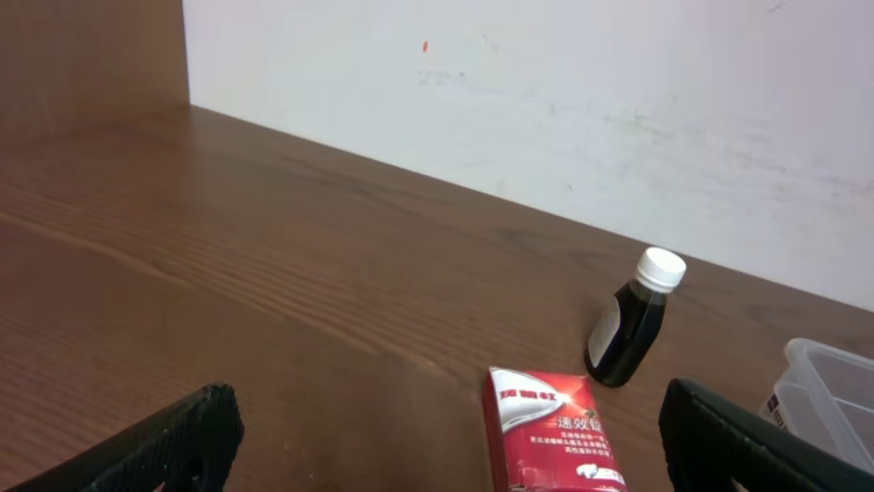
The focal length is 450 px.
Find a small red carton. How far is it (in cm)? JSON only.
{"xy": [548, 438], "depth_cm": 25.4}
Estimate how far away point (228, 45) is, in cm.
62.0
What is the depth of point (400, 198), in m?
0.556
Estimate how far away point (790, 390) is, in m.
0.273
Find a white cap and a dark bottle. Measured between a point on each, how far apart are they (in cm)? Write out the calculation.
White cap: pixel (660, 265), depth ≈ 30.8 cm
Dark bottle: pixel (630, 323), depth ≈ 32.8 cm
Gap in the image plane ≈ 4.5 cm
Depth gap = 32.8 − 30.8 = 2.0 cm
Straight-line distance = √(gap in the image plane² + depth gap²) = √(4.5² + 2.0²) = 4.9 cm
